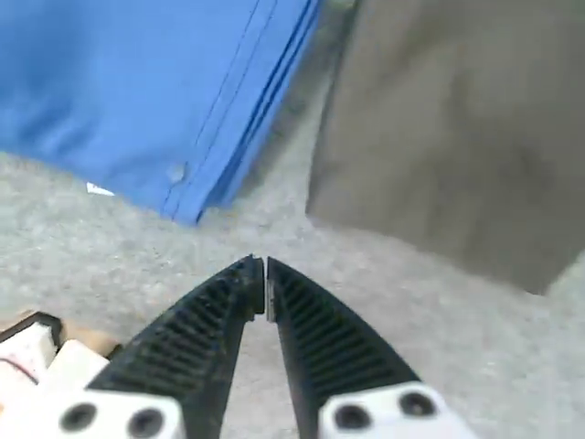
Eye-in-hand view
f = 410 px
[request] Tell me the distance from the viewpoint to the folded dark grey shirt at (457, 128).
(A) 11.2 cm
(B) 22.6 cm
[reply] (B)
[request] How far does the camera sit from pixel (132, 355)?
(A) 16.4 cm
(B) 9.0 cm
[reply] (B)
[request] Looking at this photo, what's the depth of pixel (531, 310)?
(A) 27.5 cm
(B) 19.4 cm
[reply] (A)
[request] How far is it from the folded dark grey shirt at (457, 128) over to pixel (251, 278)?
(A) 36.0 cm
(B) 10.5 cm
(C) 23.9 cm
(D) 15.9 cm
[reply] (D)
[request] From the camera, how far is pixel (251, 278)?
(A) 12.5 cm
(B) 4.8 cm
(C) 20.3 cm
(D) 7.7 cm
[reply] (A)
[request] Which object lies further away from the lens, pixel (94, 139) or pixel (306, 186)?
(A) pixel (306, 186)
(B) pixel (94, 139)
[reply] (A)
